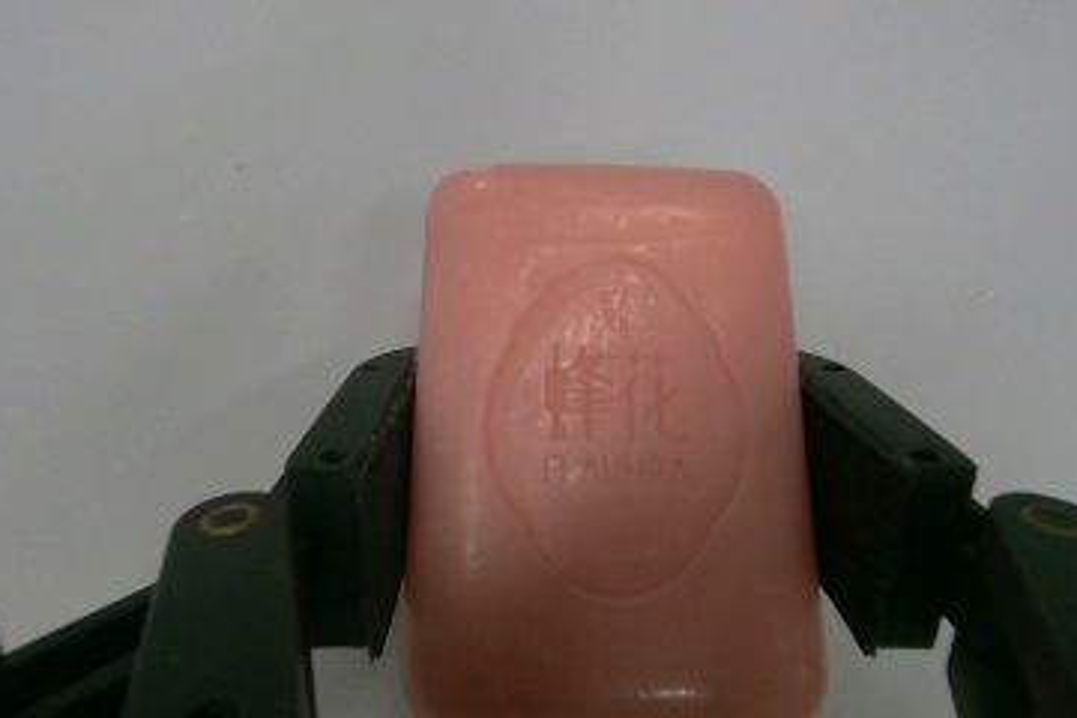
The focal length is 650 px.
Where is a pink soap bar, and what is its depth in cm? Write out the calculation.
Pixel: (611, 569)
Edge pixels: (417, 441), (800, 441)
Span in the image = 800 - 417 = 383 px
True span ≈ 4.8 cm
Distance from the camera = focal length * true span / span in the image = 650 * 4.8 / 383 = 8.1 cm
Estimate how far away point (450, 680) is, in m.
0.074
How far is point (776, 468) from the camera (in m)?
0.080
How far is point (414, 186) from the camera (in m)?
0.121
